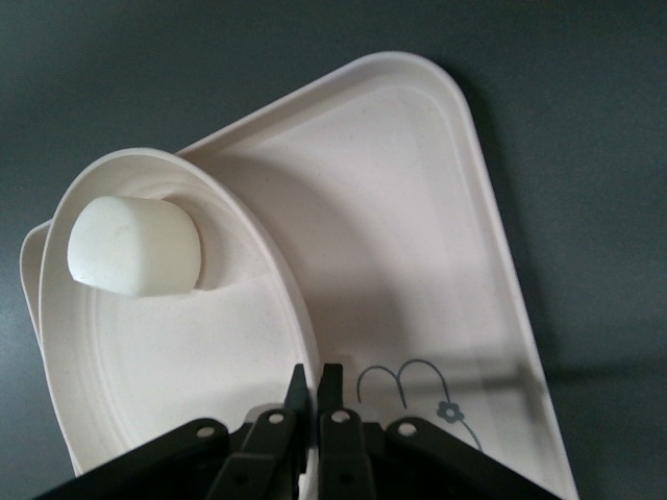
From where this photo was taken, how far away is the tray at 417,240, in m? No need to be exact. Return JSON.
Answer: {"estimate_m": 0.17}
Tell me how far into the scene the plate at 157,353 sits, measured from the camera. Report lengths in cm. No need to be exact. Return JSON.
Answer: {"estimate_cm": 19}
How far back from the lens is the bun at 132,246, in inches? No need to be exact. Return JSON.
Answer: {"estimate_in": 6}
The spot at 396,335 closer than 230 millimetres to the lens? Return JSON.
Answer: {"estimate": true}
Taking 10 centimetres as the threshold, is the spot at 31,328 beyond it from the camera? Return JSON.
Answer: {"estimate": true}
